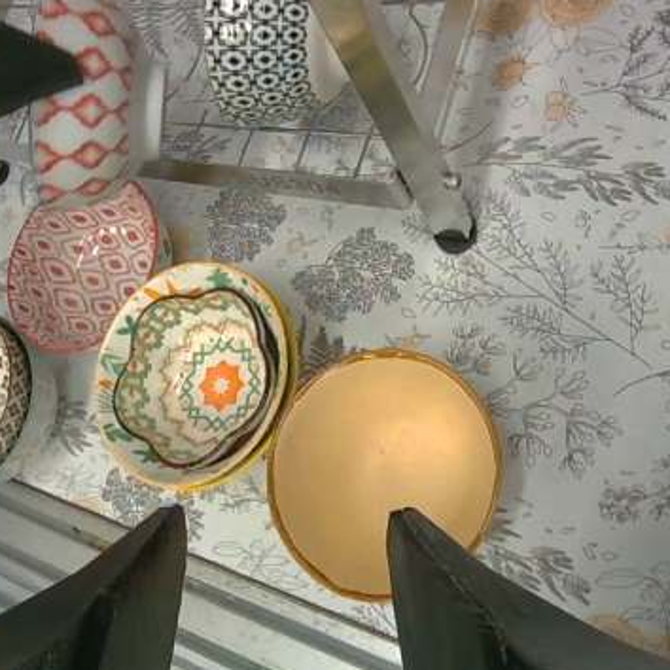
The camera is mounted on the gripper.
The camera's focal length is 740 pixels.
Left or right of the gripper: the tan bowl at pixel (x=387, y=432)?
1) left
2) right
2) right
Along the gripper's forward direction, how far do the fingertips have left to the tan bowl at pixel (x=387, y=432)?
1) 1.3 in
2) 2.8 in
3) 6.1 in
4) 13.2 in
3) 6.1 in
